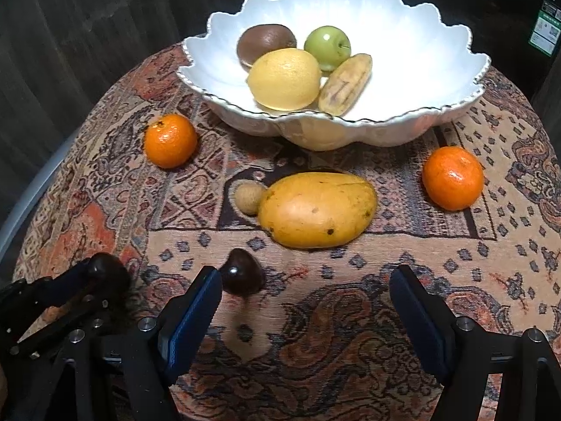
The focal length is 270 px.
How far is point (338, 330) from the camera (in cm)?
14.3
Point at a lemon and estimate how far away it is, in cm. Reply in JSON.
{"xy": [285, 77], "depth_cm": 19.4}
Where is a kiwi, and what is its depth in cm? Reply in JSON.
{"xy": [258, 40], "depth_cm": 23.3}
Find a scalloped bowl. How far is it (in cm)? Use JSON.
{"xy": [423, 83], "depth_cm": 23.4}
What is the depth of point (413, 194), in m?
0.188
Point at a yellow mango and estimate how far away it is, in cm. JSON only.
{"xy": [314, 209], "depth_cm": 15.1}
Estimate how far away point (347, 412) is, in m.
0.113
